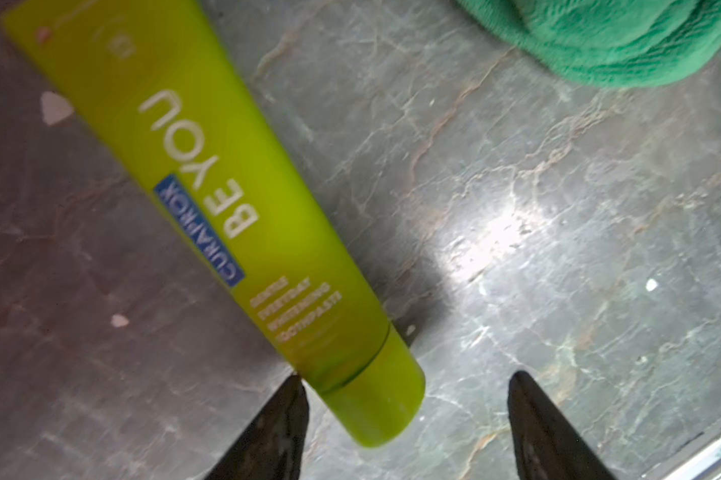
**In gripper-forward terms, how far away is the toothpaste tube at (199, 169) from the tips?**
2.2 centimeters

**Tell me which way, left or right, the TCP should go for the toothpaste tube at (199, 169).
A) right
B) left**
B

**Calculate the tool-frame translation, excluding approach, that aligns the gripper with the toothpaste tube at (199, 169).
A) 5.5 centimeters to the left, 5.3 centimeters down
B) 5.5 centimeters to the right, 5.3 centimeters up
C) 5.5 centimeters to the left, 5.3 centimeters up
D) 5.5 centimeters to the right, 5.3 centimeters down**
C

